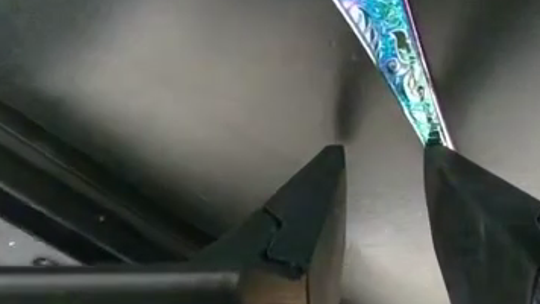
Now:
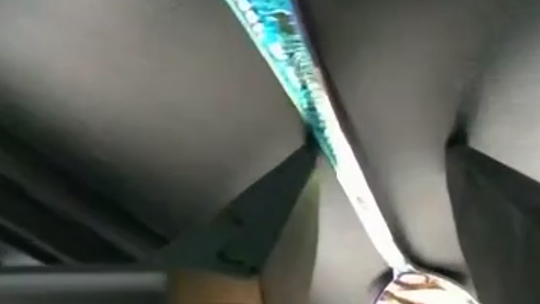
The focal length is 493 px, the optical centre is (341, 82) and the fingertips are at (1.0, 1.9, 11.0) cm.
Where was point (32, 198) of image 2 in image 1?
[144, 237]
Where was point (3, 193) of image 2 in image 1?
[123, 234]
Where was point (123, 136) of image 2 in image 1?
[221, 176]
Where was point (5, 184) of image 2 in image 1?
[122, 225]
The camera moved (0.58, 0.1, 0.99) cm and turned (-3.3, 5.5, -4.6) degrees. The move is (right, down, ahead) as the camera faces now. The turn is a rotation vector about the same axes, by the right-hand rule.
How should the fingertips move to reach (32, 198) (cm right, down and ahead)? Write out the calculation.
In image 1: (144, 237)
Lens distortion: small
Without the rotation = (144, 237) rotated by (3.3, -5.5, 4.6) degrees = (79, 194)
Shift in x = 79 - 32 = 47 px
Pixels from centre = 79 - 341 = -262 px
Depth = (focal length * move right - pixels from centre * move ahead) / shift = (493 * 0.58 - (-262) * 0.99) / 47 = (285.94 - (-259.38)) / 47 = 545.32 / 47 = 11.6 cm
Right of the camera = (x - centre x) * depth / focal length = (32 - 341) * 11.6 / 493 = -7.3 cm
Down from the camera = (y - centre y) * depth / focal length = (198 - 82) * 11.6 / 493 = 2.7 cm
From the fingertips = (right, down, depth) - fingertips = (-7.3, 2.7, 11.6) - (1.0, 1.9, 11.0) = (-8.3, 0.8, 0.6) cm
Between the fingers? no
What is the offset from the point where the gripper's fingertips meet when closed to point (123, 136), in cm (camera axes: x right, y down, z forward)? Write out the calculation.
In image 1: (221, 176)
Lens distortion: small
Without the rotation = (221, 176) rotated by (3.3, -5.5, 4.6) degrees = (165, 137)
Shift in x = 165 - 123 = 42 px
Pixels from centre = 165 - 341 = -176 px
Depth = (focal length * move right - pixels from centre * move ahead) / shift = (493 * 0.58 - (-176) * 0.99) / 42 = (285.94 - (-174.24)) / 42 = 460.18 / 42 = 11.0 cm
Right of the camera = (x - centre x) * depth / focal length = (123 - 341) * 11.0 / 493 = -4.9 cm
Down from the camera = (y - centre y) * depth / focal length = (136 - 82) * 11.0 / 493 = 1.2 cm
From the fingertips = (right, down, depth) - fingertips = (-4.9, 1.2, 11.0) - (1.0, 1.9, 11.0) = (-5.9, -0.7, 0.0) cm
Between the fingers? no
